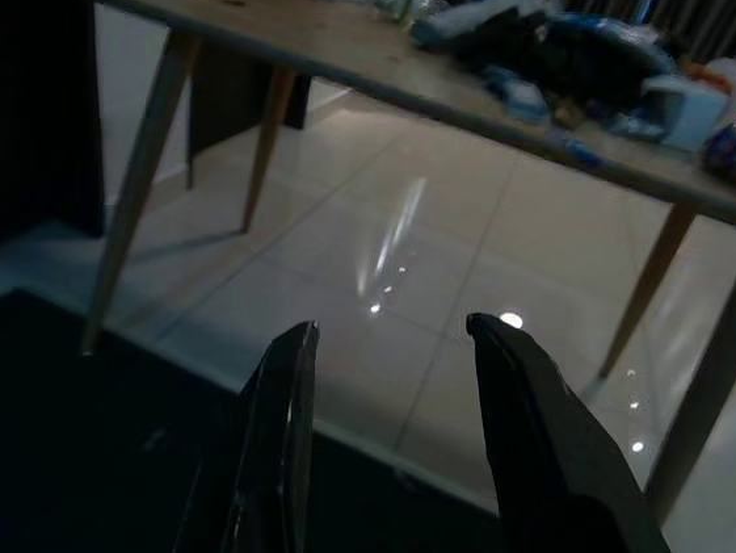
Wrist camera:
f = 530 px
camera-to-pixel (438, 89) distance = 590 millimetres
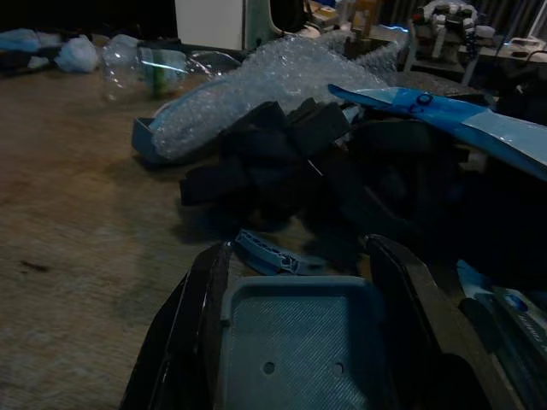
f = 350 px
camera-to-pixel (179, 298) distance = 79 millimetres
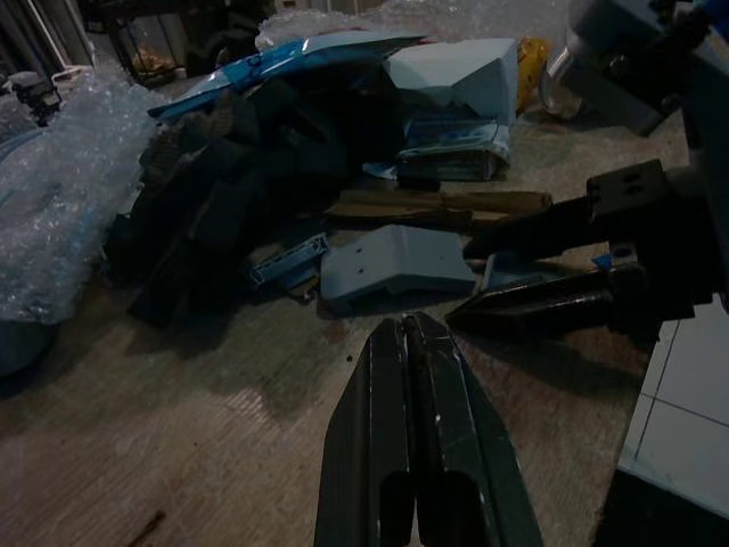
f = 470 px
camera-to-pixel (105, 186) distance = 224 millimetres
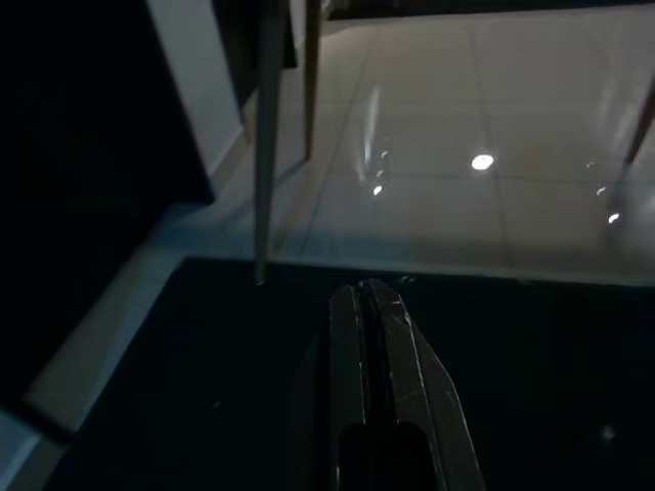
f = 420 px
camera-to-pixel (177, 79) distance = 1124 millimetres
